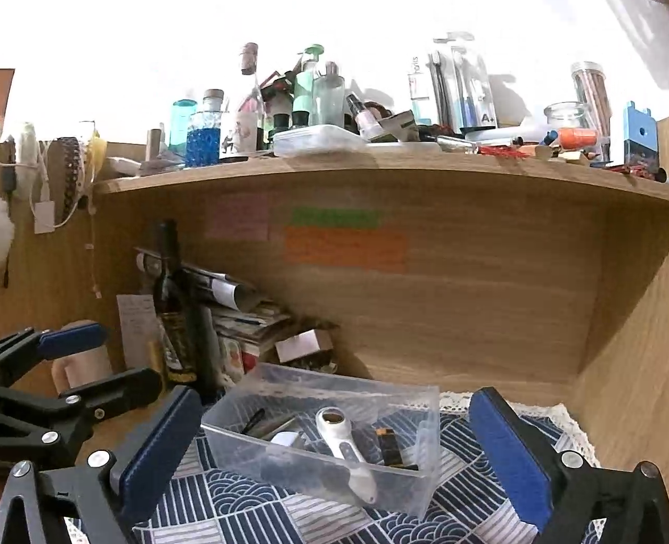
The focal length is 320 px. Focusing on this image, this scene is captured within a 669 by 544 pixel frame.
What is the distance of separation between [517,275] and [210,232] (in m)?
0.541

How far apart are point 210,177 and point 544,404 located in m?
0.589

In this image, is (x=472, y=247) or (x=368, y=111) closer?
(x=368, y=111)

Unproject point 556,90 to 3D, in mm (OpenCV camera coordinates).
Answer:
(345, -295, 358)

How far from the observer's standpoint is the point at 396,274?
488mm

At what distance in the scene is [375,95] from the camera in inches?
18.12

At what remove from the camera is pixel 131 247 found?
492 mm

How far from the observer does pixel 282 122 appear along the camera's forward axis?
379 millimetres

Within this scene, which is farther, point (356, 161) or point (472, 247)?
point (472, 247)

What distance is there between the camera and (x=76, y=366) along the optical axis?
338 mm

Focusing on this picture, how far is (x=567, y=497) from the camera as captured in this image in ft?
0.148

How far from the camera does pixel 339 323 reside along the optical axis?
534 millimetres

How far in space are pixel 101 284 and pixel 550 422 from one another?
740 millimetres

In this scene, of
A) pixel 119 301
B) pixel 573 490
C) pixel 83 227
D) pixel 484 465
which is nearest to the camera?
pixel 573 490

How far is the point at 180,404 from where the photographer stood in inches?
3.56

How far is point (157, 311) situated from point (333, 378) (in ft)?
0.892

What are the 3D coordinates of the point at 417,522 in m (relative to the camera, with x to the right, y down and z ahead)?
(0.085, 0.248, 0.243)

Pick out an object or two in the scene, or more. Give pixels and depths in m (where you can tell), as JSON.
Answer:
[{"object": "white magnifier", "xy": [345, 439], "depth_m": 0.350}, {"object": "small dark brown cylinder", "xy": [392, 446], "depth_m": 0.350}, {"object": "small white block", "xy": [286, 439]}]
